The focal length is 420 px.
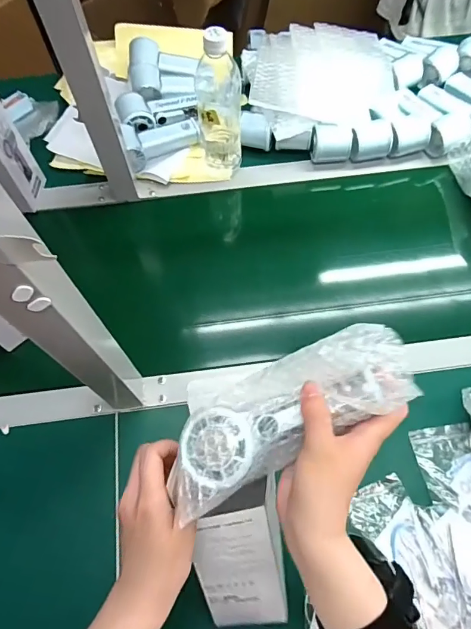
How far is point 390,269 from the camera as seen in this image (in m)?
1.246

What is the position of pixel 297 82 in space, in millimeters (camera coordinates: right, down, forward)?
(100, -372, 678)

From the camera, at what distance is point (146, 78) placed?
71.9 centimetres

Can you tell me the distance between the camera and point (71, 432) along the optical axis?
60.4 centimetres

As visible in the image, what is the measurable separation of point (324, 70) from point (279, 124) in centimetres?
13.3

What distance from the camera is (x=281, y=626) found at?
414 millimetres

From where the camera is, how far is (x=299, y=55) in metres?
0.700

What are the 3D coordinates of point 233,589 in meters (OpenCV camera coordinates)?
(-0.002, 0.253, 0.388)

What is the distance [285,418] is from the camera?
0.312 m

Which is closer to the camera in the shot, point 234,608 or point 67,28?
point 234,608

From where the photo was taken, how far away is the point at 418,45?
0.778 m

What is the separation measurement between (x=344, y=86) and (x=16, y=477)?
77.7 cm

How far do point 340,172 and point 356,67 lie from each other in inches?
7.13

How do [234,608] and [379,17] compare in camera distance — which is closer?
[234,608]

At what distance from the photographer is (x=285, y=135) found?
26.46 inches

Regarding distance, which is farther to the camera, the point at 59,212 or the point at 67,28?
the point at 59,212

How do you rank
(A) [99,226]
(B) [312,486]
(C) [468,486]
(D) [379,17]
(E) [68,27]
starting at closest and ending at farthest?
(B) [312,486] → (E) [68,27] → (C) [468,486] → (A) [99,226] → (D) [379,17]

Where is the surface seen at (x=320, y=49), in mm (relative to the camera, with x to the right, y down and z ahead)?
(144, -448, 714)

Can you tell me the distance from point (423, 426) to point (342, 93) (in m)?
0.536

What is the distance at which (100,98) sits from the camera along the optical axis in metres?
0.520

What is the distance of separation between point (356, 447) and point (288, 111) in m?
0.554

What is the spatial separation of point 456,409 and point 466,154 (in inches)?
16.00

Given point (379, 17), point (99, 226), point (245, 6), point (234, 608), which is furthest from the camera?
point (245, 6)
